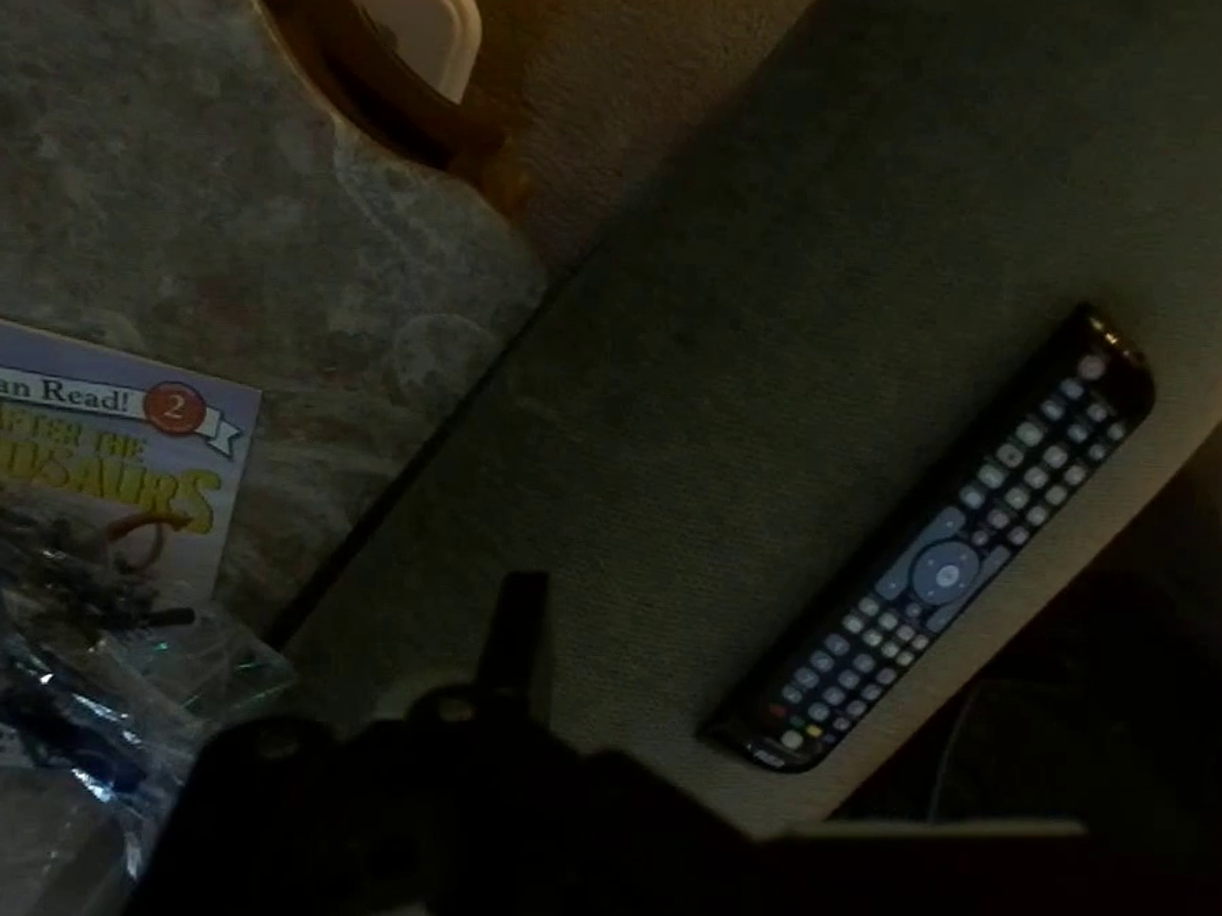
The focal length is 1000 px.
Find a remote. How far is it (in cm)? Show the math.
Position in the image: (934, 561)
Endpoints: (750, 758), (1130, 344)
Size in pixels = √((1130 − 750)² + (758 − 344)²) = 562 px
Real size ≈ 20.2 cm
Depth = focal length × real size / size in pixels = 1000 × 20.2 / 562 = 35.9 cm
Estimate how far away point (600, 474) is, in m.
0.382
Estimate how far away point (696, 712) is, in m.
0.390
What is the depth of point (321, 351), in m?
0.460
